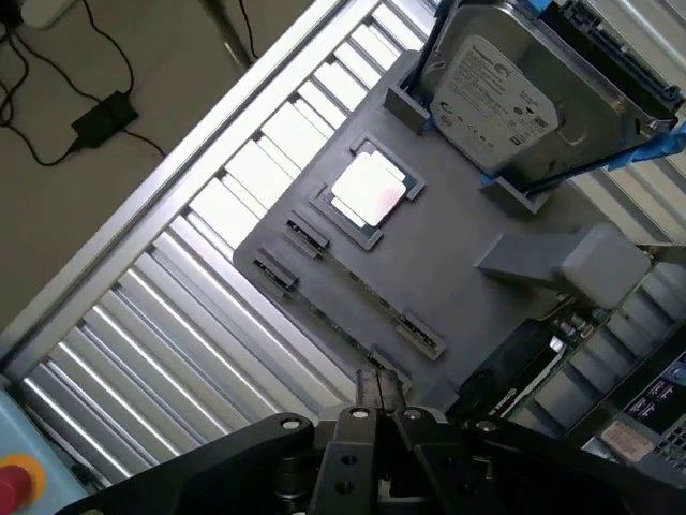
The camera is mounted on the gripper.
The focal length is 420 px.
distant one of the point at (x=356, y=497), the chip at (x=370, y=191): the chip at (x=370, y=191)
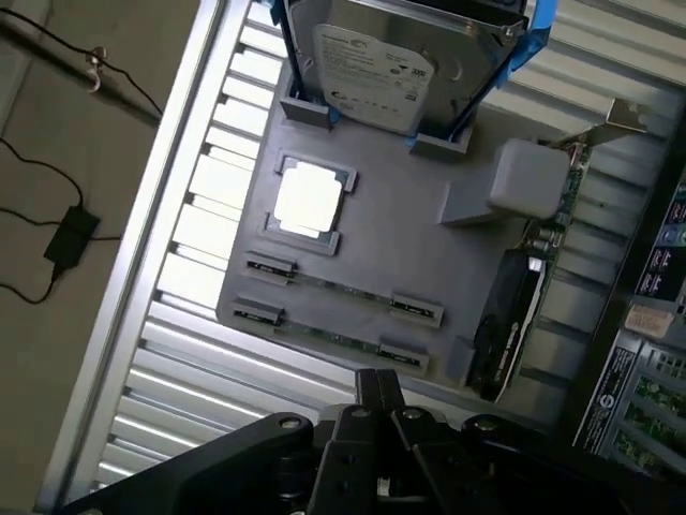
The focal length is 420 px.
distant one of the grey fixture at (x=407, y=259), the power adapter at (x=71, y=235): the power adapter
